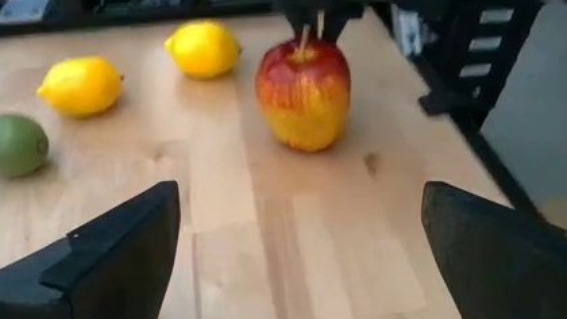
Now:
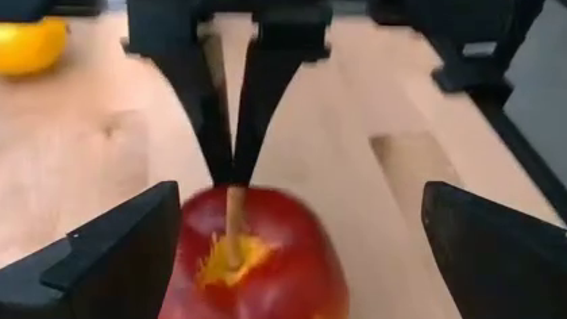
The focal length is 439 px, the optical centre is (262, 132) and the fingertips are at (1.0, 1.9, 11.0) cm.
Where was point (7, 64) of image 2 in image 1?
[79, 107]
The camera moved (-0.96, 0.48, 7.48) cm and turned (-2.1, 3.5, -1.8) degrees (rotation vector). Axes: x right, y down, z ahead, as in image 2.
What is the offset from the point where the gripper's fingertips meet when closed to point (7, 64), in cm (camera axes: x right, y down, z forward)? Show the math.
In image 1: (79, 107)
Lens distortion: small
Corrected for the turn = (79, 107) rotated by (2.1, -3.5, 1.8) degrees = (47, 84)
Shift in x = 47 − 7 = 40 px
Pixels from centre = 47 − 262 = -215 px
Depth = (focal length × move right − pixels from centre × move ahead) / shift = (439 × (-0.96) − (-215) × 7.48) / 40 = (-421.44 − (-1608.2)) / 40 = 1186.76 / 40 = 29.7 cm
Right of the camera ≈ -17.4 cm
Down from the camera ≈ -4.7 cm
Offset = (right, down, depth) − fingertips = (-17.4, -4.7, 29.7) − (1.0, 1.9, 11.0) = (-18.4, -6.6, 18.7) cm
If I closed now, would that point be between the fingertips? no
